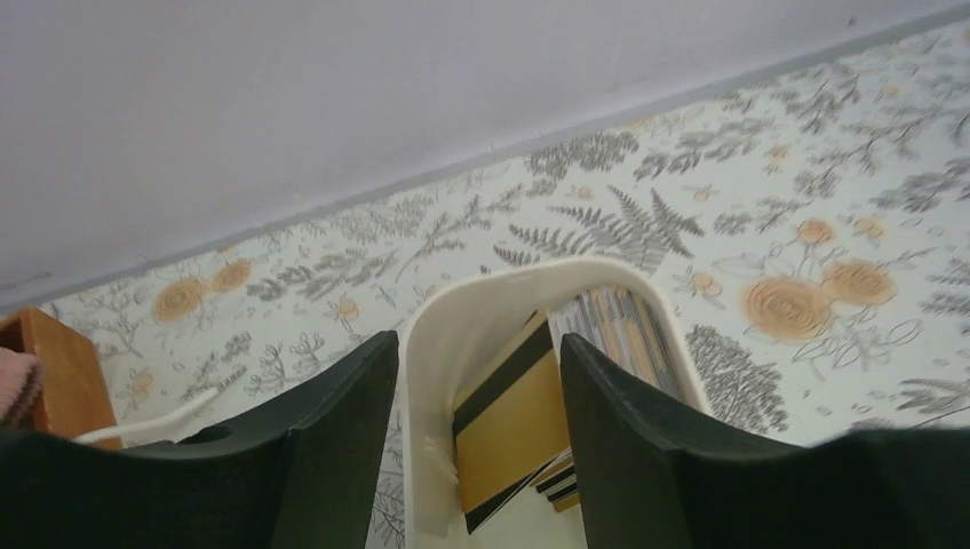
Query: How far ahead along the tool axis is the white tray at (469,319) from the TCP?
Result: 3.6cm
